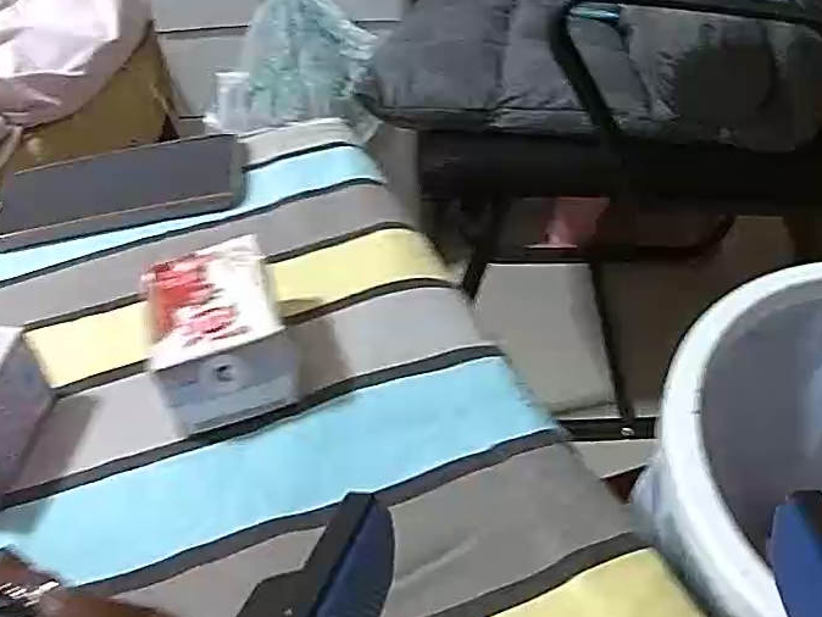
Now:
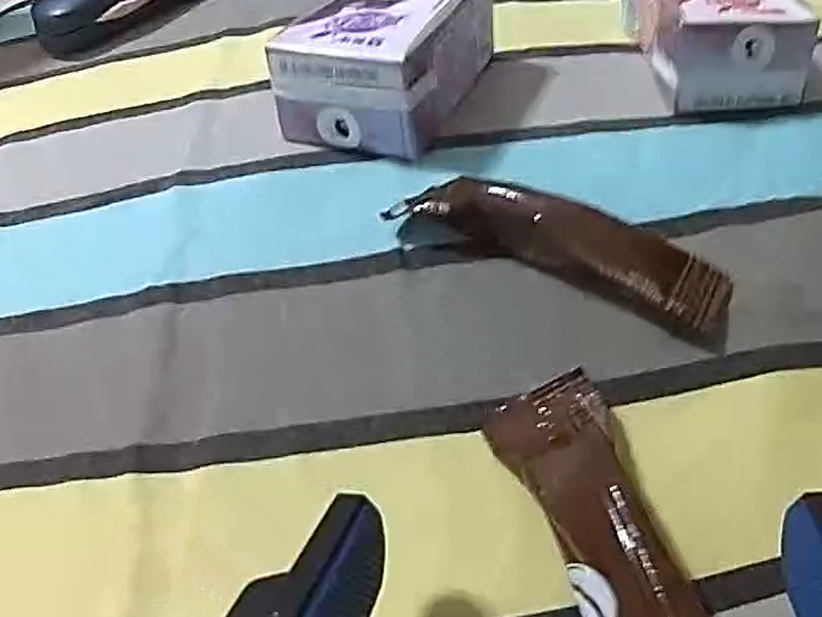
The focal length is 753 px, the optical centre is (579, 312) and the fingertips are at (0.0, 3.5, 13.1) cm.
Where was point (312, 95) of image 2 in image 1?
out of view
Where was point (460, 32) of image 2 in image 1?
[0, 404]
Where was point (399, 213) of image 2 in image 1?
out of view
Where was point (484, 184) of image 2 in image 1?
[15, 556]
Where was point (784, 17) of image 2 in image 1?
[246, 337]
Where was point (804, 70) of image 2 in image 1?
[287, 373]
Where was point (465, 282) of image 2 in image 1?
out of view
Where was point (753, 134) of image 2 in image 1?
[244, 450]
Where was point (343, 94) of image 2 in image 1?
out of view
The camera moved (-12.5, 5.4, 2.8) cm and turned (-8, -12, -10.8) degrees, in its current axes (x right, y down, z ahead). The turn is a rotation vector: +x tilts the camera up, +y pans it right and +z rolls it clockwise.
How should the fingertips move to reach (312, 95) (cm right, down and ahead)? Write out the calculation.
Match in image 1: out of view, so can't triangulate
Estimated depth ≈ 21.0 cm
Right of the camera ≈ -8.0 cm
Down from the camera ≈ -6.5 cm
Offset = (right, down, depth) − fingertips = (-8.0, -6.5, 21.0) − (0.0, 3.5, 13.1) = (-8.0, -10.0, 7.9) cm
Between the fingers? no
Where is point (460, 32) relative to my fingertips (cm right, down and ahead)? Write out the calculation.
Match in image 1: (0, 404)
Lens distortion: too large to triangulate
Estimated depth ≈ 22.8 cm
Right of the camera ≈ -3.8 cm
Down from the camera ≈ -9.0 cm
Offset = (right, down, depth) − fingertips = (-3.8, -9.0, 22.8) − (0.0, 3.5, 13.1) = (-3.8, -12.5, 9.7) cm
Between the fingers? no
